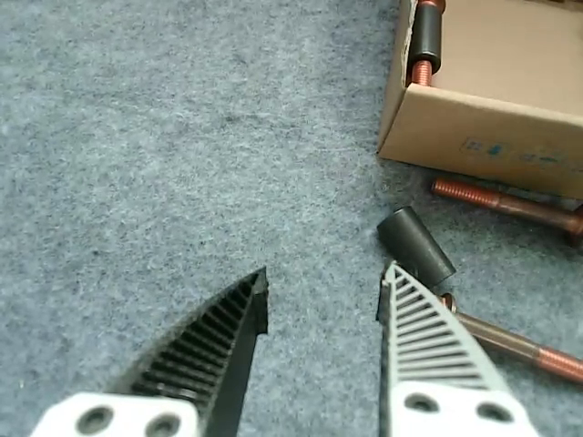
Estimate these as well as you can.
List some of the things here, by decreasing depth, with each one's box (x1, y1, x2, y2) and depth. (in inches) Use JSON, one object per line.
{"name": "copper bolt", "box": [412, 60, 433, 86], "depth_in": 8.0}
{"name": "copper bolt", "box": [432, 178, 583, 245], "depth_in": 7.0}
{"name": "copper bolt", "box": [441, 293, 583, 384], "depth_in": 6.3}
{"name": "cardboard box", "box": [378, 0, 583, 198], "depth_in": 6.0}

